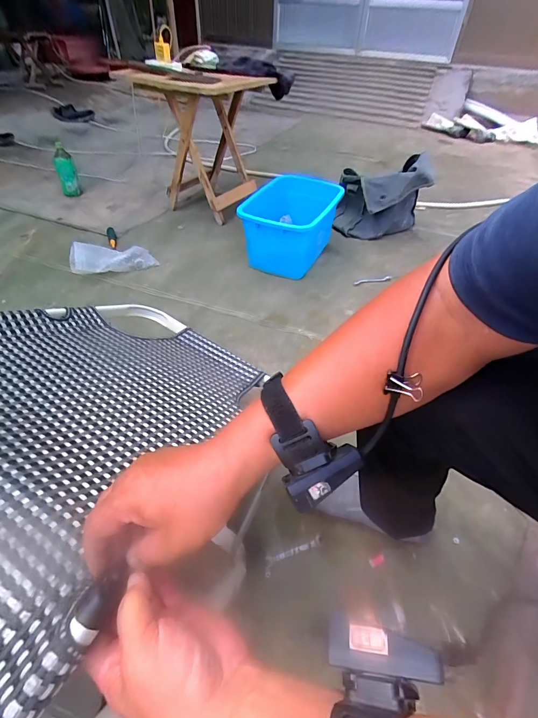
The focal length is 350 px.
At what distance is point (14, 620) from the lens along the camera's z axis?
0.270 meters

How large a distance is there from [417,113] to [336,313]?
2020 mm

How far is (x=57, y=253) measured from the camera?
139.4 centimetres

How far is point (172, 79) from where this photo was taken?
1.131 m

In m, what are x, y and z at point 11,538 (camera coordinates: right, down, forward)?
(-0.227, 0.158, 0.311)

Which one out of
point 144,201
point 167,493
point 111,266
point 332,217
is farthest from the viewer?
point 144,201

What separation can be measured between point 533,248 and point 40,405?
0.548 metres

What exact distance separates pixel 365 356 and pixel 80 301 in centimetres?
113.2

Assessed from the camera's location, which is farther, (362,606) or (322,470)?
(362,606)

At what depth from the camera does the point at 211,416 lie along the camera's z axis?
573mm

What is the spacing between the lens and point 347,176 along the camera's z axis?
1.351 metres

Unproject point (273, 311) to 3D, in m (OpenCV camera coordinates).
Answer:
(0.012, -0.147, 1.089)

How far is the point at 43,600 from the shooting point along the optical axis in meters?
0.276

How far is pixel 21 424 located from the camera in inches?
17.05

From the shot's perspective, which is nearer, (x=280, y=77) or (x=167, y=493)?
(x=167, y=493)

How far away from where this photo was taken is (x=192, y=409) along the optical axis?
57.1 cm

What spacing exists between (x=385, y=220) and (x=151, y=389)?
3.927 ft

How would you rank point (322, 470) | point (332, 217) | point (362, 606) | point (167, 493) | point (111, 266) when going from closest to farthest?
1. point (167, 493)
2. point (322, 470)
3. point (362, 606)
4. point (111, 266)
5. point (332, 217)

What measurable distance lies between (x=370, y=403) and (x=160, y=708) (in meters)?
0.236

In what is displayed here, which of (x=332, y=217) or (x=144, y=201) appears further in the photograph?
(x=144, y=201)

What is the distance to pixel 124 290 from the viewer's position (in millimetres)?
1148

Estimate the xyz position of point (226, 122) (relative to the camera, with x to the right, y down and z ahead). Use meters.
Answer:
(-0.173, -0.969, 1.443)

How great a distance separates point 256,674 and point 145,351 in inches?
21.94
